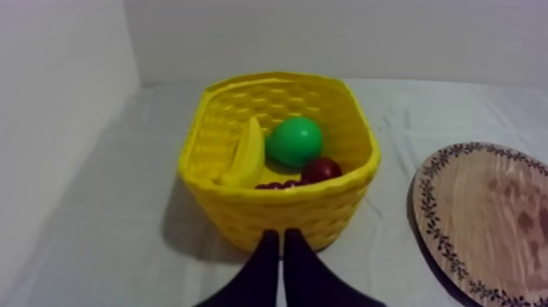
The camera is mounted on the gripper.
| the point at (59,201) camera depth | 14.9 inches |
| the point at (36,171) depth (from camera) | 13.2 inches |
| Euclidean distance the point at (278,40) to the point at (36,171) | 20.0 inches |
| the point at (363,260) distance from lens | 11.8 inches |
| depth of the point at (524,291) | 8.8 inches |
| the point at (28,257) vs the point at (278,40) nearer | the point at (28,257) |
